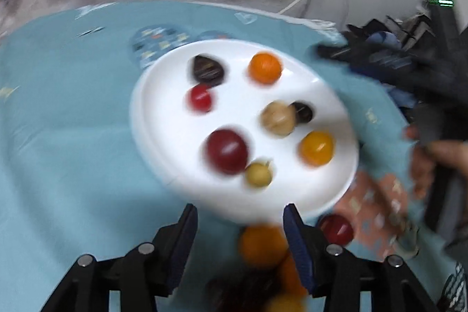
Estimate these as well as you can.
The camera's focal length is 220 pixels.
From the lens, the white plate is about 207 mm away.
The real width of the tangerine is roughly 44 mm.
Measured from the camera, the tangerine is 259 mm away.
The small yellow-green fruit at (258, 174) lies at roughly 181 mm from the camera.
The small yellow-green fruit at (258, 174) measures 24 mm across.
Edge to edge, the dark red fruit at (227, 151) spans 37 mm.
